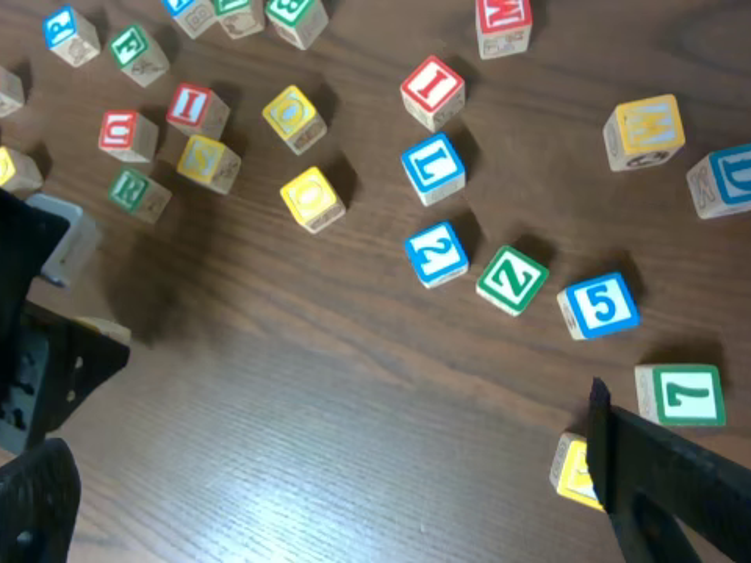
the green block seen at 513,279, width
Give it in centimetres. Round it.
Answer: 3 cm
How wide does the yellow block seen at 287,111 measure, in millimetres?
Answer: 30 mm
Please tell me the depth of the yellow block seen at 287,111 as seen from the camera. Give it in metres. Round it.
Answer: 0.35 m
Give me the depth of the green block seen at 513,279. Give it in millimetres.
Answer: 290 mm
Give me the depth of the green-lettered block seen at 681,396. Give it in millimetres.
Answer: 260 mm
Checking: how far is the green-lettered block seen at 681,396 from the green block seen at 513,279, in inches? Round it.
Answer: 4 in
